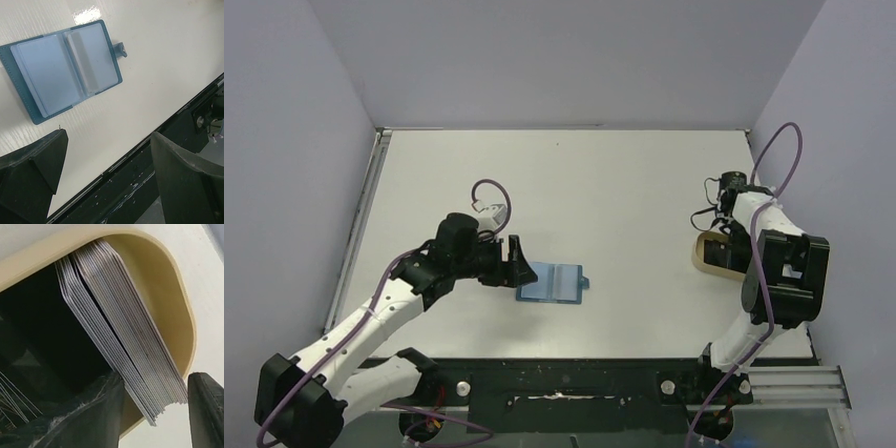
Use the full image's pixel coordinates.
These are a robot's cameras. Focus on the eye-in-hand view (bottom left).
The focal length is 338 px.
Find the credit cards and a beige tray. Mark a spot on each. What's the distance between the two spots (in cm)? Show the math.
Credit cards: at (116, 311), depth ≈ 14.3 cm
Beige tray: at (183, 316), depth ≈ 18.2 cm
Gap across the image ≈ 3.1 cm
Depth gap = 18.2 - 14.3 = 3.9 cm
Distance = sqrt(gap across the image^2 + depth gap^2) = sqrt(3.1^2 + 3.9^2) = 5.0 cm
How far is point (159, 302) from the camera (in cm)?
19.0
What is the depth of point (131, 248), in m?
0.166
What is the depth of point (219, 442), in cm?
7.8
